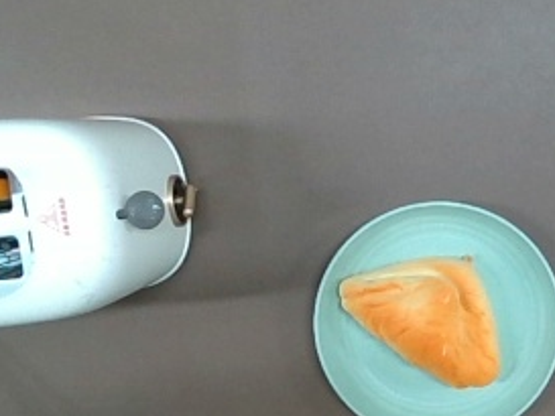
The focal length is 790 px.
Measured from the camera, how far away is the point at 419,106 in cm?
62.1

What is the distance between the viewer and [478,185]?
0.617 m

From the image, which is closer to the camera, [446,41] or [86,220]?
[86,220]

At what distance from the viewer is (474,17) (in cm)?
60.7

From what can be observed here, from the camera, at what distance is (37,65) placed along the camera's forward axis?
0.677 metres

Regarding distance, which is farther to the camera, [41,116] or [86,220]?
[41,116]

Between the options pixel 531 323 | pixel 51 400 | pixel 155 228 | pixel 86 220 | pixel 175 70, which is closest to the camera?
pixel 86 220

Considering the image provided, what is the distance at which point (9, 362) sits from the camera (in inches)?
27.77

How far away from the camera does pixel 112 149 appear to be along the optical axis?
54.4 cm

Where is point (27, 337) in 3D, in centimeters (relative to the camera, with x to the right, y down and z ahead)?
(-20.5, 11.1, 70.0)

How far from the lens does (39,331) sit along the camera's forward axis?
0.698m

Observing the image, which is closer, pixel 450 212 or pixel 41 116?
pixel 450 212

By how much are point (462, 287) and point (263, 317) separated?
0.169 meters

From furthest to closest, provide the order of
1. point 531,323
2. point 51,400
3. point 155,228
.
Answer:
point 51,400
point 531,323
point 155,228

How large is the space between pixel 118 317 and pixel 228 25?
25.7 cm

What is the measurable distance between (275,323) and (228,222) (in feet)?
0.302

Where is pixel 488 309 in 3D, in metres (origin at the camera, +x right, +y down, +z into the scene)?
(0.168, 0.081, 0.604)

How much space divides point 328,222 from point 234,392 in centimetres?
16.6

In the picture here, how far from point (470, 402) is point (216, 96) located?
32.3 cm

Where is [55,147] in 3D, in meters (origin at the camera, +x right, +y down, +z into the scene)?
(-0.130, -0.036, 0.509)

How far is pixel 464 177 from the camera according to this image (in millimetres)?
619

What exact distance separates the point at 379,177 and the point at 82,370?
0.982 ft

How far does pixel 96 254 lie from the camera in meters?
0.511
